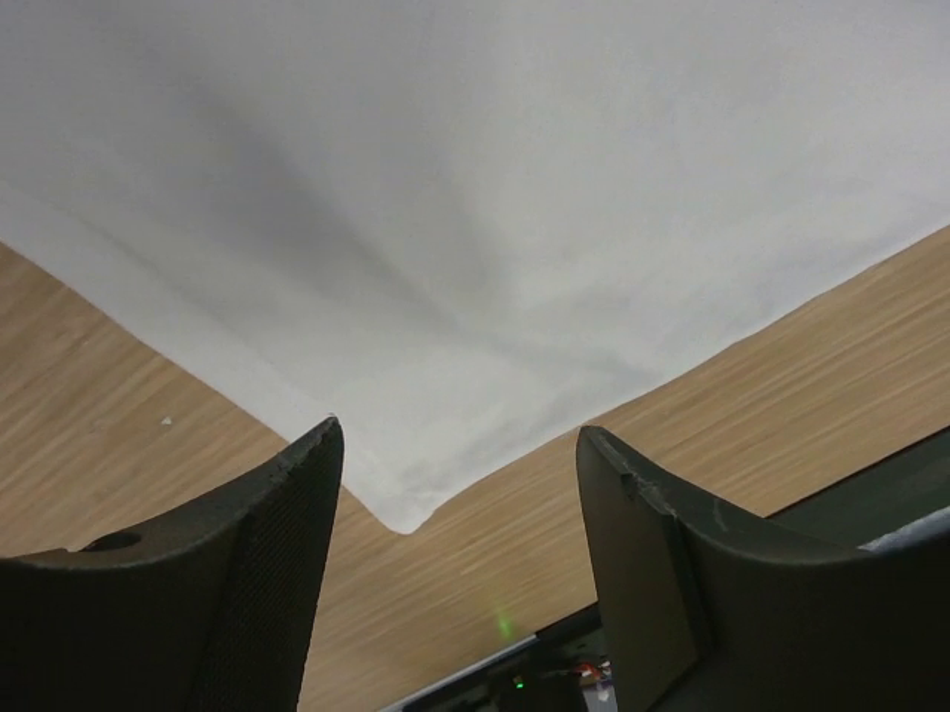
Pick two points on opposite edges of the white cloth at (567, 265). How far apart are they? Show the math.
Physical span ~ 27.0 cm
Opposite edges: (40, 265), (870, 265)
Span in pixels = 870 - 40 = 830 px
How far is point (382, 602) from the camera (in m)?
0.315
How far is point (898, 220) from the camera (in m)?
0.207
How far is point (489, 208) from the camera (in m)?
0.165
